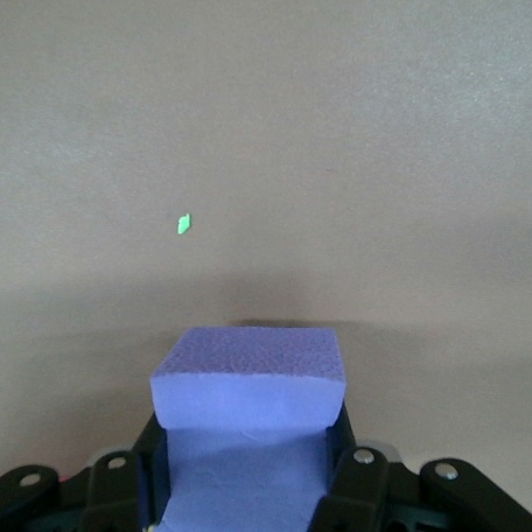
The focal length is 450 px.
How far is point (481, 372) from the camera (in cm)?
20.3
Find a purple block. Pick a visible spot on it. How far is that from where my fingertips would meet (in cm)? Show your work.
Where the fingertips would meet: at (252, 418), depth: about 16.4 cm
Purple block: at (225, 379), depth: about 12.2 cm
Ahead = object depth - fingertip depth = 12.2 - 16.4 = -4.2 cm
Right of the fingertips: about -0.4 cm
Down from the fingertips: about -2.6 cm
Straight-line distance = sqrt(ahead^2 + right^2 + down^2) = sqrt((-4.2)^2 + (-0.4)^2 + (-2.6)^2) = 5.0 cm
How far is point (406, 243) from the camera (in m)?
0.198
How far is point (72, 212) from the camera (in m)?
0.208
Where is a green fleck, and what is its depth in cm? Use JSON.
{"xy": [183, 223], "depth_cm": 20.3}
